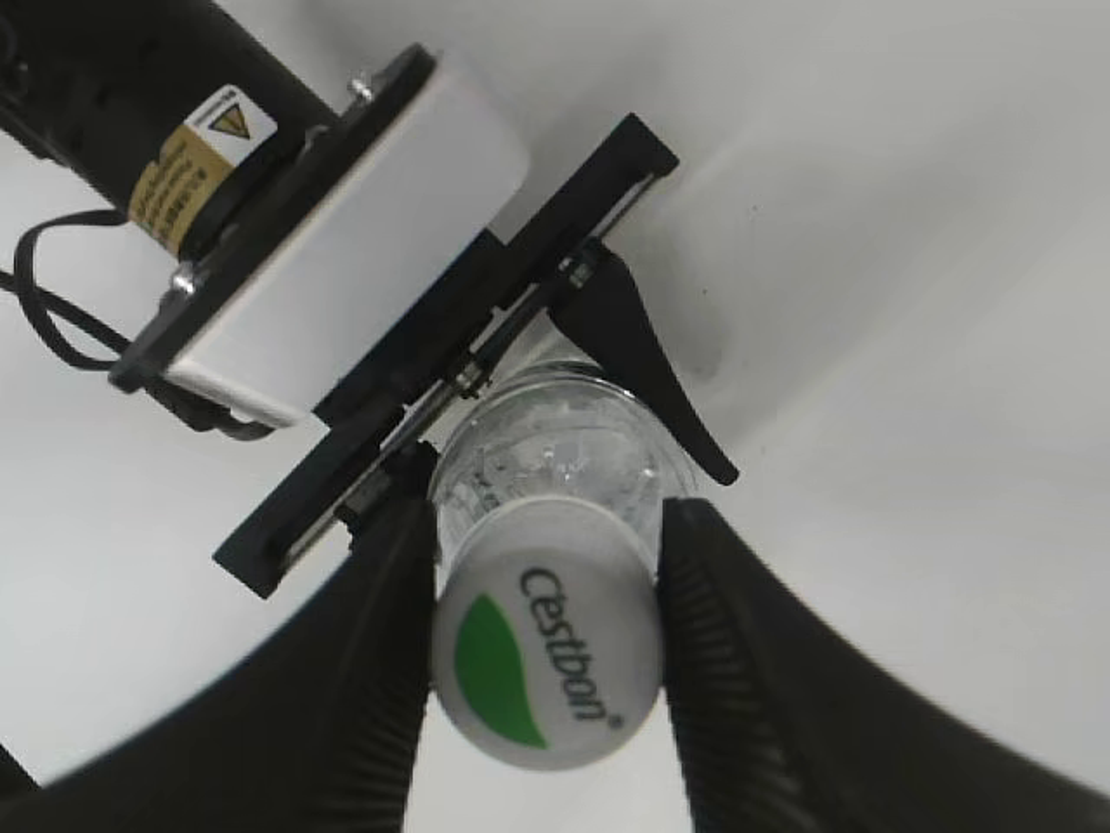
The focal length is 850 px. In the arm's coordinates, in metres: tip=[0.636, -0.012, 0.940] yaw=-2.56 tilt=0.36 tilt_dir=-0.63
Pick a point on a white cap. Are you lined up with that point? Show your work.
White cap: at (545, 655)
Going straight down, the gripper lands at: (551, 563)
Gap right in the picture ≈ 0.001 m
Gap up in the picture ≈ -0.006 m
Picture right, in the arm's axes = (cos(yaw), sin(yaw)) = (cos(-2.56), sin(-2.56)) = (-0.836, -0.549)
Picture up, in the arm's axes = (-sin(yaw), cos(yaw)) = (0.549, -0.836)
Move = gap right × picture right + gap up × picture up = 0.001 × (-0.836, -0.549) + (-0.006) × (0.549, -0.836) = (-0.004, 0.004) m
Target = tip + move = (0.636, -0.012) + (-0.004, 0.004) = (0.632, -0.008) m
Length of the move = √((-0.004)² + 0.004²) = 0.006 m
Lined up (within 0.02 m)? 0.006 < 0.02, so yes
